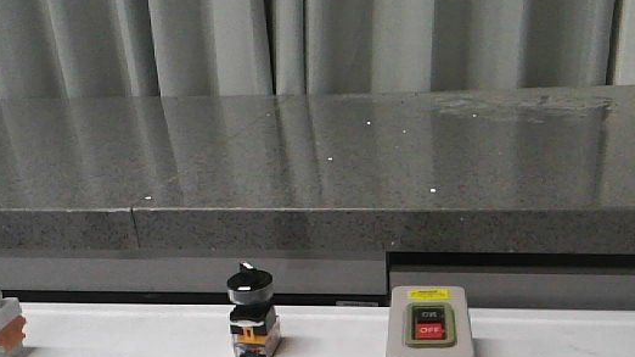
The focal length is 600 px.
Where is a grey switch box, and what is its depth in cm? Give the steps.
Location: (432, 350)
Opposite edges: (386, 353), (475, 353)
Size in pixels = 475 - 386 = 89 px
Actual size ≈ 5.6 cm
Distance = focal length · actual size / size in pixels = 600 · 5.6 / 89 = 37.8 cm
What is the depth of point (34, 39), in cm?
112.4
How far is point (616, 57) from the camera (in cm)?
99.1
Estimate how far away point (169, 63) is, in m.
1.077
